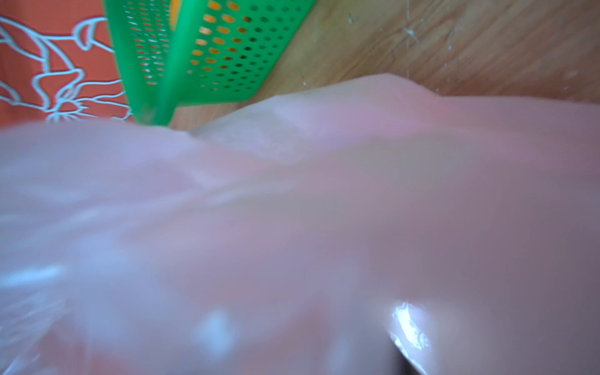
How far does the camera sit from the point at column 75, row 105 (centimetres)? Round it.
45 cm
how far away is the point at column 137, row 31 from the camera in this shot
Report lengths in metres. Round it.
0.21 m
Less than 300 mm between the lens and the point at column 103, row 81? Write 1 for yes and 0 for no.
0
